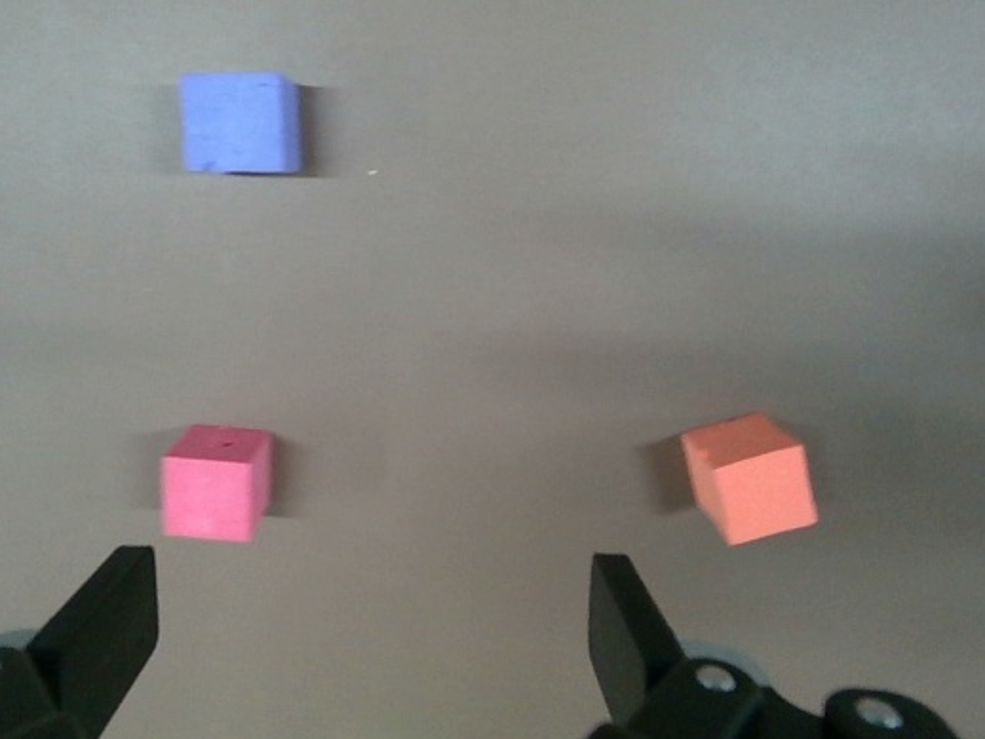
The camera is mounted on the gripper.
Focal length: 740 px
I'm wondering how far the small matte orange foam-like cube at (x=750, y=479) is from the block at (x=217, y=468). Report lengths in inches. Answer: About 14.0 in apart.
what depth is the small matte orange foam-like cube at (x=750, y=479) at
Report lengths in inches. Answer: Its depth is about 19.1 in.
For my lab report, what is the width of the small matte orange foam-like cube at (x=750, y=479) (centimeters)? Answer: Somewhere near 7.5 cm.
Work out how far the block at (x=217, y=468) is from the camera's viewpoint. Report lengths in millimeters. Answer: 497 mm or so.
